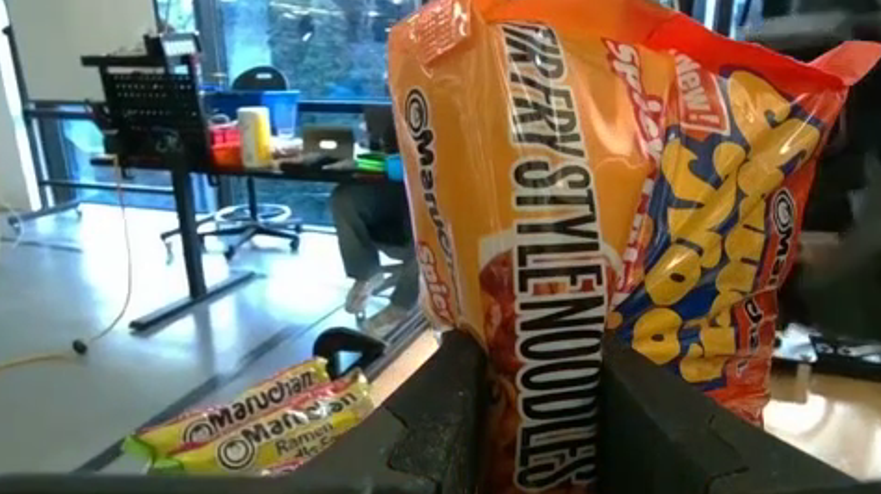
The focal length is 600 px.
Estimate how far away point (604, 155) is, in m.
0.092
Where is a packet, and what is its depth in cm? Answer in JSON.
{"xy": [203, 424], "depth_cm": 36.1}
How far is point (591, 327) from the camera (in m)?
0.089
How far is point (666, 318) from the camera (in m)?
0.108
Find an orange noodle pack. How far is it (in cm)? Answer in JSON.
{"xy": [612, 132], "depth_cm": 9.5}
